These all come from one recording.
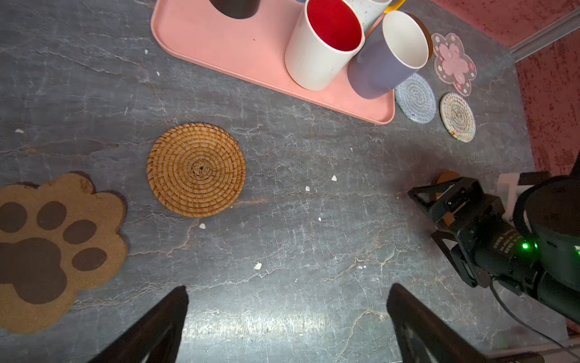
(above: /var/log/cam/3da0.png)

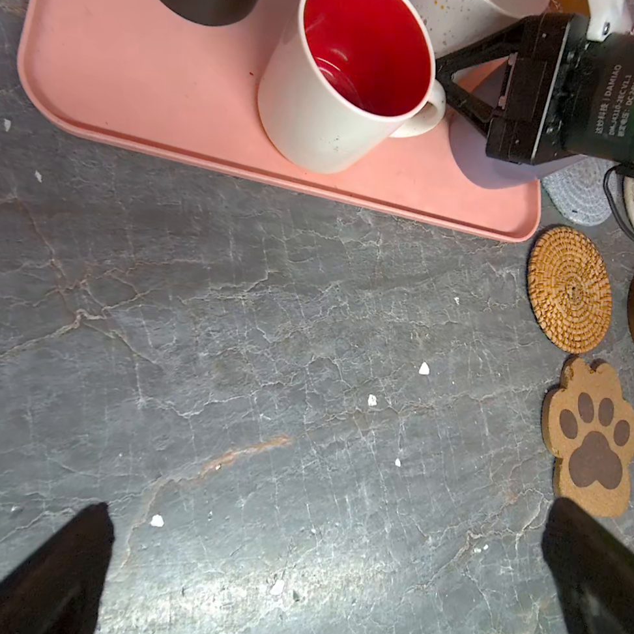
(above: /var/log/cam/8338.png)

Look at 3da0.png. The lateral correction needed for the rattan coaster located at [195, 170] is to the left.
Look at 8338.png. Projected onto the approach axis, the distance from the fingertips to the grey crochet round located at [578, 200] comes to 0.341 m.
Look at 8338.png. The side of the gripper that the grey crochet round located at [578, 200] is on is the right.
